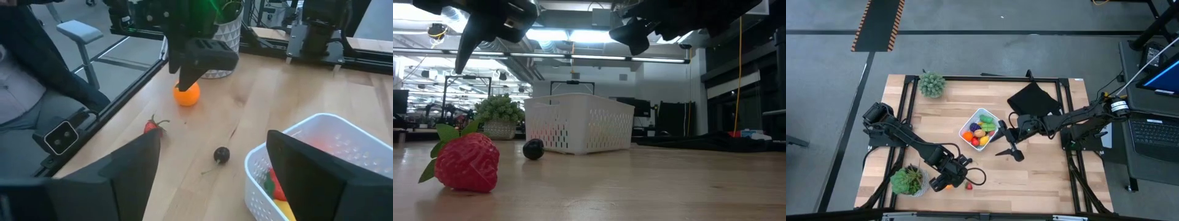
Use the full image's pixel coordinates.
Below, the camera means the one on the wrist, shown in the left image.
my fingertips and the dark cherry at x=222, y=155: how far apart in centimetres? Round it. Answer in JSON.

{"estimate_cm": 19}

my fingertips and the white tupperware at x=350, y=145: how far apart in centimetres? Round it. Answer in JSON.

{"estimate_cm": 23}

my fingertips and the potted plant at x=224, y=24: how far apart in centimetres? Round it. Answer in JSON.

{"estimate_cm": 34}

